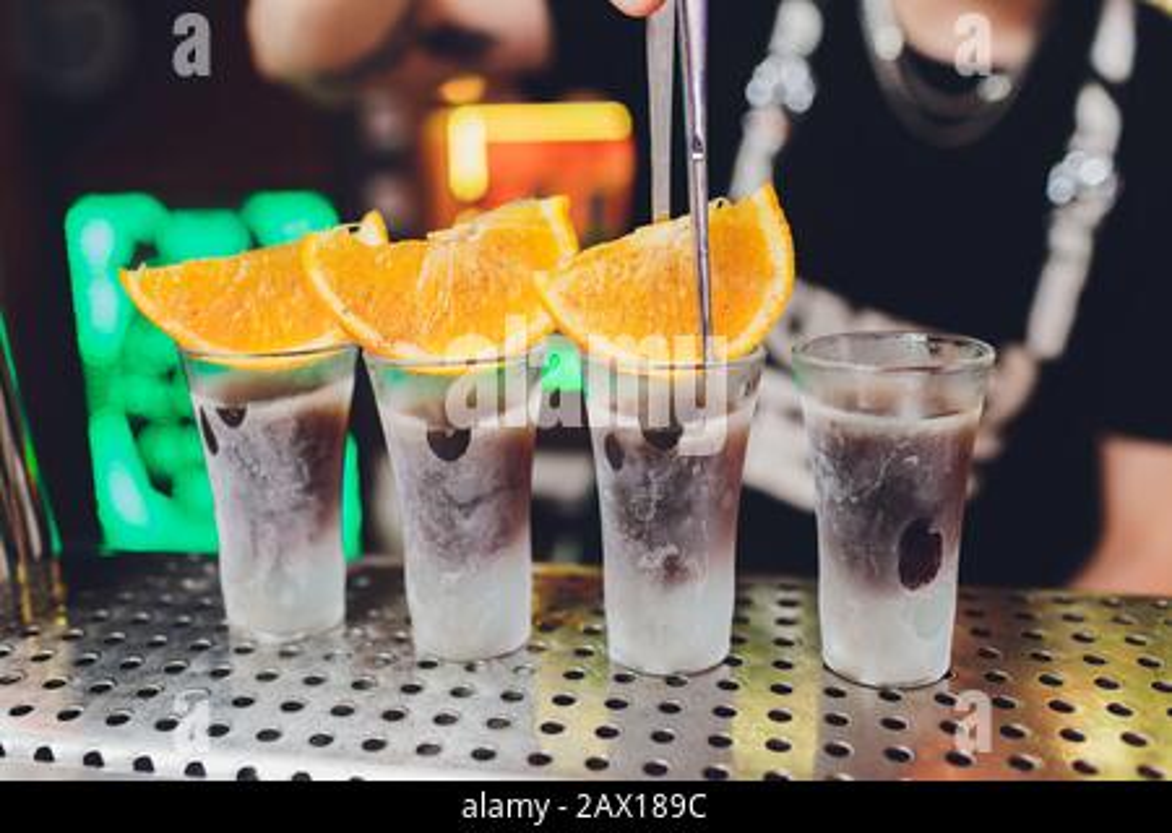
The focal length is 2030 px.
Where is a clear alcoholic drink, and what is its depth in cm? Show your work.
Position in the image: (277, 485)
Endpoints: (269, 357), (287, 639)
Size in the image = √((287 - 269)² + (639 - 357)²) = 283 px
Real size ≈ 7.8 cm
Depth = focal length · real size / size in the image = 2030 · 7.8 / 283 = 56.0 cm
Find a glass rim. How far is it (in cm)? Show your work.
Position in the image: (899, 368)
Endpoints: (793, 352), (996, 355)
Size in the image = √((996 - 793)² + (355 - 352)²) = 203 px
Real size ≈ 5.2 cm
Depth = focal length · real size / size in the image = 2030 · 5.2 / 203 = 52.0 cm
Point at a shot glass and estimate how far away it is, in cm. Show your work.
Position in the image: (889, 493)
Endpoints: (886, 685), (894, 334)
Size in the image = √((894 - 886)² + (685 - 334)²) = 351 px
Real size ≈ 9.1 cm
Depth = focal length · real size / size in the image = 2030 · 9.1 / 351 = 52.6 cm
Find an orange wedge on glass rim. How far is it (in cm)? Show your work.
Position in the image: (446, 285)
Endpoints: (324, 300), (576, 251)
Size in the image = √((576 - 324)² + (300 - 251)²) = 257 px
Real size ≈ 6.8 cm
Depth = focal length · real size / size in the image = 2030 · 6.8 / 257 = 53.7 cm
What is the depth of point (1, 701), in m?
0.53
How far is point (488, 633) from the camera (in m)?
0.55
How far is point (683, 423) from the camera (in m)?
0.52
